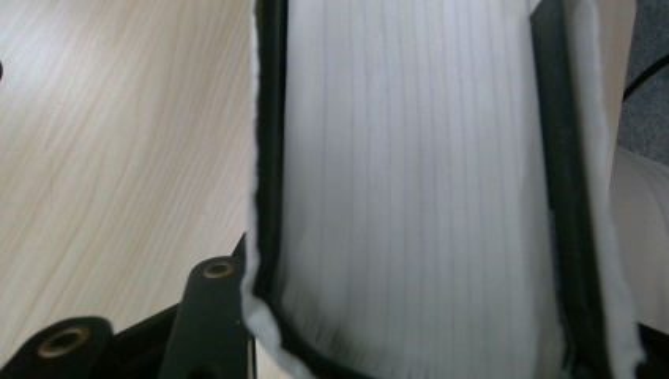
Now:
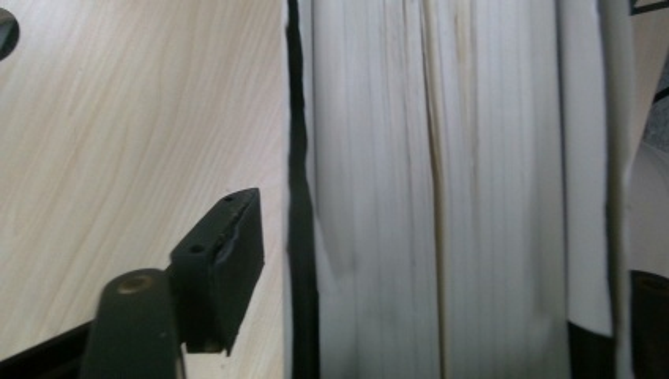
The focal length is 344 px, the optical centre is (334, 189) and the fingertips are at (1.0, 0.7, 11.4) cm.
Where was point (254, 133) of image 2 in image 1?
[232, 155]
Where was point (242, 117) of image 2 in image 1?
[219, 140]
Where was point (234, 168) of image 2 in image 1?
[211, 191]
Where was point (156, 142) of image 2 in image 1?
[133, 169]
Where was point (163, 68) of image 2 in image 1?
[141, 98]
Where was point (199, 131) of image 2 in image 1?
[176, 156]
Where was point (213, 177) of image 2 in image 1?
[190, 201]
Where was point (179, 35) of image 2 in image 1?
[157, 67]
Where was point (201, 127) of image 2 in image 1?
[178, 151]
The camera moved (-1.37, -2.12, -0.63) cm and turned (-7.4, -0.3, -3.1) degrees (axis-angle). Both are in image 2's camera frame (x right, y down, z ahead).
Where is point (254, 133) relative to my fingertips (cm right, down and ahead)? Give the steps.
Same point in image 1: (232, 155)
Lens distortion: small
Corrected for the turn = (232, 155) rotated by (7.4, 0.3, 3.1) degrees = (235, 104)
Parallax in y = 104 − 133 = -29 px
Pixels from centre = 104 − 189 = -85 px
Depth = (focal length × move down − pixels from centre × move ahead) ÷ parallax = (344 × (-2.12) − (-85) × (-0.63)) ÷ (-29) = (-729.28 − 53.55) ÷ (-29) = -782.83 ÷ (-29) = 27.0 cm
Right of the camera = (x − centre x) × depth ÷ focal length = (254 − 334) × 27.0 ÷ 344 = -6.3 cm
Down from the camera = (y − centre y) × depth ÷ focal length = (133 − 189) × 27.0 ÷ 344 = -4.4 cm
Offset = (right, down, depth) − fingertips = (-6.3, -4.4, 27.0) − (1.0, 0.7, 11.4) = (-7.3, -5.1, 15.6) cm
Between the fingers? no
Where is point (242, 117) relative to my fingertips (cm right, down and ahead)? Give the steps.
Same point in image 1: (219, 140)
Lens distortion: small
Corrected for the turn = (219, 140) rotated by (7.4, 0.3, 3.1) degrees = (222, 87)
Parallax in y = 87 − 117 = -30 px
Pixels from centre = 87 − 189 = -102 px
Depth = (focal length × move down − pixels from centre × move ahead) ÷ parallax = (344 × (-2.12) − (-102) × (-0.63)) ÷ (-30) = (-729.28 − 64.26) ÷ (-30) = -793.54 ÷ (-30) = 26.5 cm
Right of the camera = (x − centre x) × depth ÷ focal length = (242 − 334) × 26.5 ÷ 344 = -7.1 cm
Down from the camera = (y − centre y) × depth ÷ focal length = (117 − 189) × 26.5 ÷ 344 = -5.5 cm
Offset = (right, down, depth) − fingertips = (-7.1, -5.5, 26.5) − (1.0, 0.7, 11.4) = (-8.1, -6.2, 15.1) cm
Between the fingers? no
